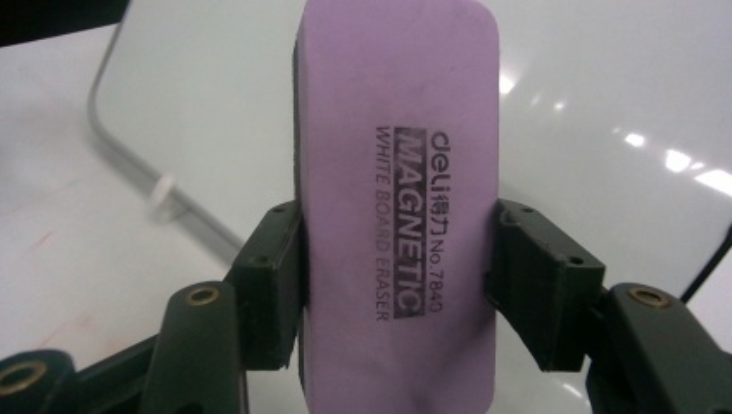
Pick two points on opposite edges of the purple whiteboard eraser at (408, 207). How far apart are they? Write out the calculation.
Actual size ≈ 4.7 cm
Edge pixels: (304, 207), (492, 207)
Size in the image = 492 − 304 = 188 px
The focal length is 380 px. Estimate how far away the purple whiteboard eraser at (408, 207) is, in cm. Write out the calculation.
Distance from the camera = focal length × actual size ÷ size in the image = 380 × 4.7 ÷ 188 = 9.5 cm
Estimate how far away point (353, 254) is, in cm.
9.0
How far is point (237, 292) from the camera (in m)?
0.071
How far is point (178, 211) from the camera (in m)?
0.279
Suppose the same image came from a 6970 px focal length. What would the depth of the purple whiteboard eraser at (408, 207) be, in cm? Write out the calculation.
Distance from the camera = focal length × actual size ÷ size in the image = 6970 × 4.7 ÷ 188 = 174.2 cm
